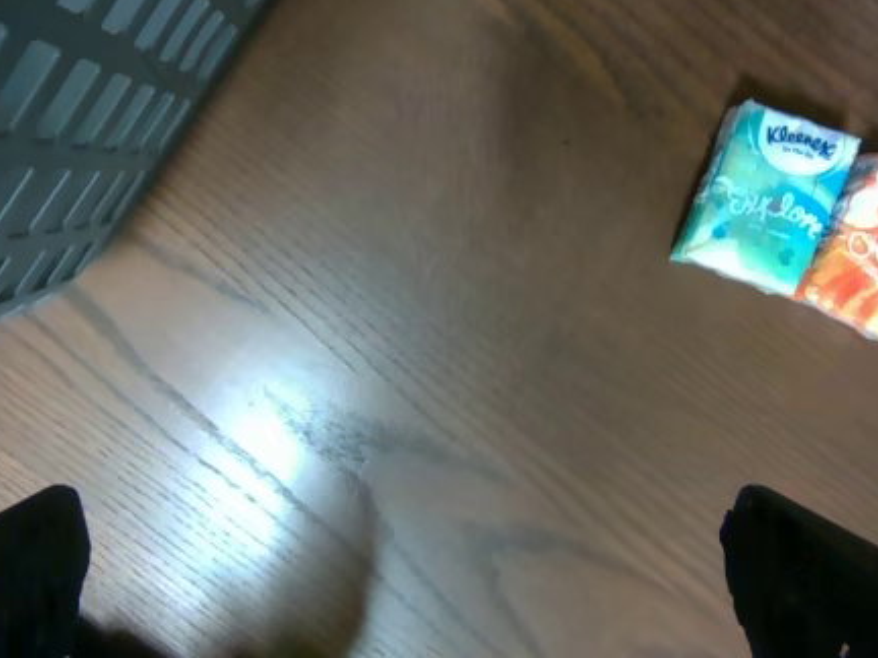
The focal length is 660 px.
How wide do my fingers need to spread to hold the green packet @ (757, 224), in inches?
About 2.2 inches.
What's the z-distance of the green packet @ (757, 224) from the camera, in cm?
Maybe 28.4 centimeters.
